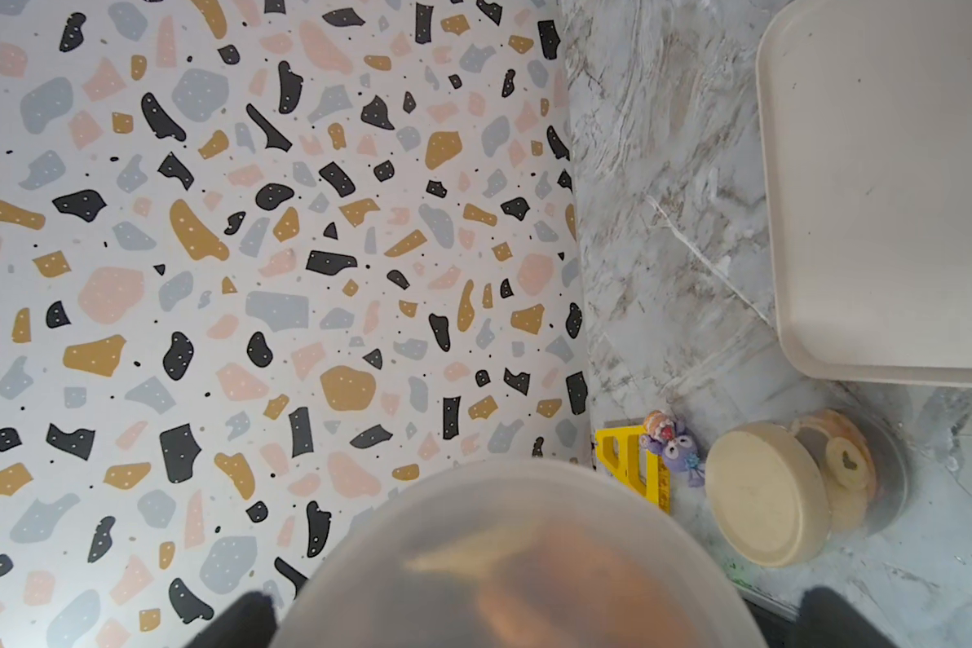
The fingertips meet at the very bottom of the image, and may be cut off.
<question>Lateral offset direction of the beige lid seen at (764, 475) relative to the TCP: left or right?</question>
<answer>Right.</answer>
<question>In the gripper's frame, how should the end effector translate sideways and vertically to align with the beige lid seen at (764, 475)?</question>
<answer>5.4 inches to the right, 5.9 inches down.</answer>
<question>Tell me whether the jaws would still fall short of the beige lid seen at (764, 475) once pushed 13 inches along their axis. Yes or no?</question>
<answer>No.</answer>
